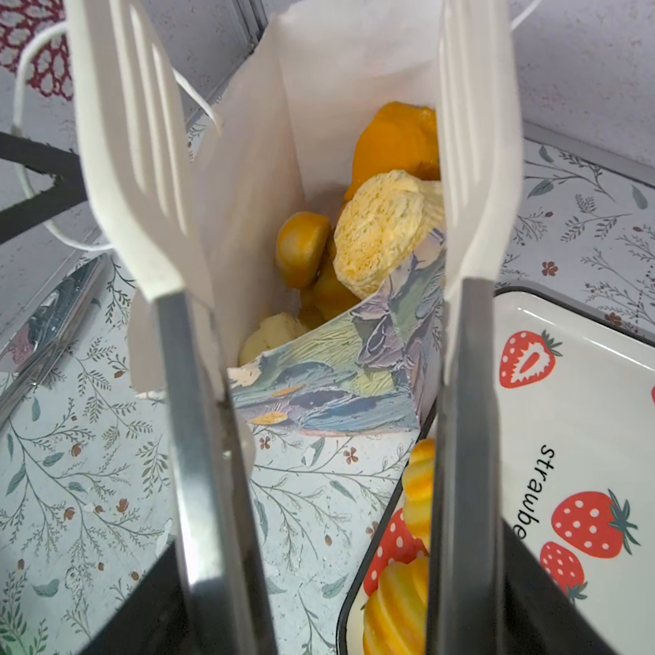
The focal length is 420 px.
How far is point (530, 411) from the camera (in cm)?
38.9
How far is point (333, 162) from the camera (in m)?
0.335
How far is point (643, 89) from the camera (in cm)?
44.0
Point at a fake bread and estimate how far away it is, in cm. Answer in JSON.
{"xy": [385, 224], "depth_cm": 25.7}
